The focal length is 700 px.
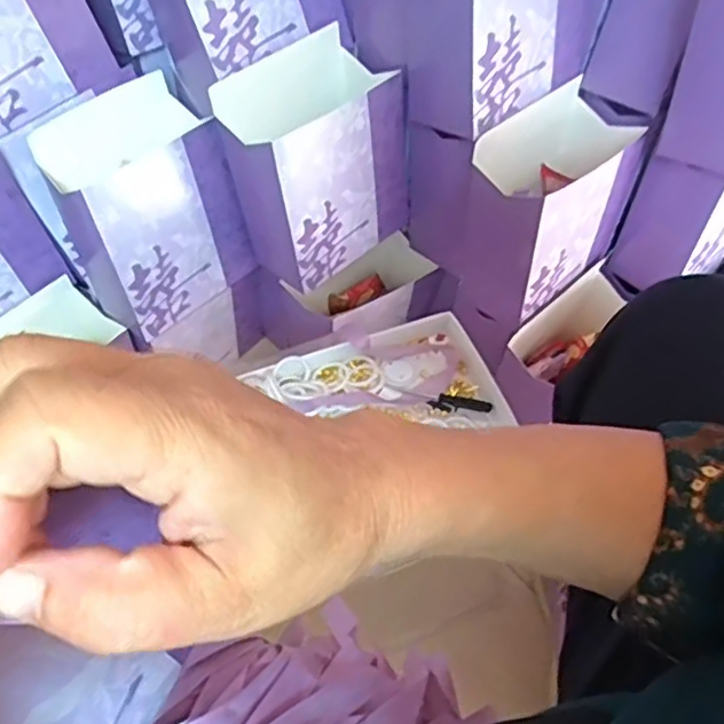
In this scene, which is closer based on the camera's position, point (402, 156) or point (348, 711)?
point (348, 711)

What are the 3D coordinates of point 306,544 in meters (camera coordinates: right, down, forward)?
(-0.014, 0.046, 0.178)

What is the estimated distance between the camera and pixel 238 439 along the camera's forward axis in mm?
163

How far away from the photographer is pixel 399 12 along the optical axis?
1.624 ft

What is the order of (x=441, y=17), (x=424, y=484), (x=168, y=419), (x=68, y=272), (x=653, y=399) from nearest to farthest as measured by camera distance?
(x=168, y=419) → (x=424, y=484) → (x=653, y=399) → (x=441, y=17) → (x=68, y=272)

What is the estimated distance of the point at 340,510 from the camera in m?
0.188

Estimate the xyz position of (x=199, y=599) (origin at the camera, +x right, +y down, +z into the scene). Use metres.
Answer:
(-0.038, 0.056, 0.165)

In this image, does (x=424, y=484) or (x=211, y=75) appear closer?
(x=424, y=484)

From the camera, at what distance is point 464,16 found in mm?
453

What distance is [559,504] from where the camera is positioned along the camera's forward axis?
0.796ft

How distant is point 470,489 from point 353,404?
35.6 cm

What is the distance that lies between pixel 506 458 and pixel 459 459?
2.0 cm

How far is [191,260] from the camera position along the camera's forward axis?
60.2 cm

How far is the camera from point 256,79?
52.0cm

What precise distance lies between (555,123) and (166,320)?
362 millimetres

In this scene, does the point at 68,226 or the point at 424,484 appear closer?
the point at 424,484

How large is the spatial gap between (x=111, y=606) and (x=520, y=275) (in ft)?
1.555

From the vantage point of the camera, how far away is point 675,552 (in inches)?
10.06

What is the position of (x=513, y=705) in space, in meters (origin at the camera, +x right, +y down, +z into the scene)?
(0.136, 0.308, 0.630)

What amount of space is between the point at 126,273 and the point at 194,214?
2.86 inches

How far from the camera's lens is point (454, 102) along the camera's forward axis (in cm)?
50.4

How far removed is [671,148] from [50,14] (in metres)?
0.441

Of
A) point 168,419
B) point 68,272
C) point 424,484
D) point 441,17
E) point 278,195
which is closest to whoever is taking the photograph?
point 168,419
